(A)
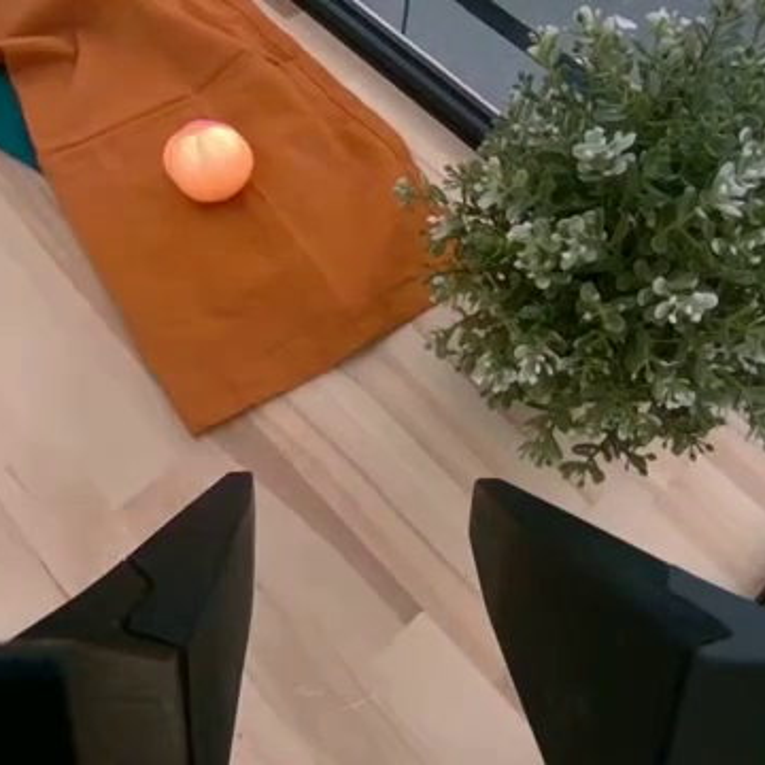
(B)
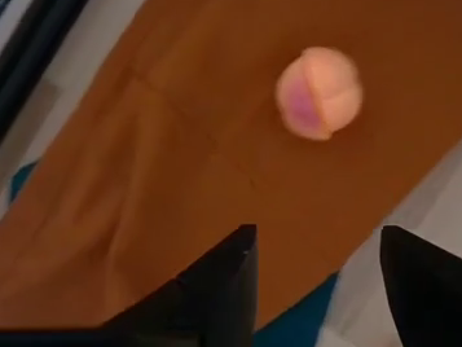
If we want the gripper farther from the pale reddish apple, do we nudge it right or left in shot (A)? right
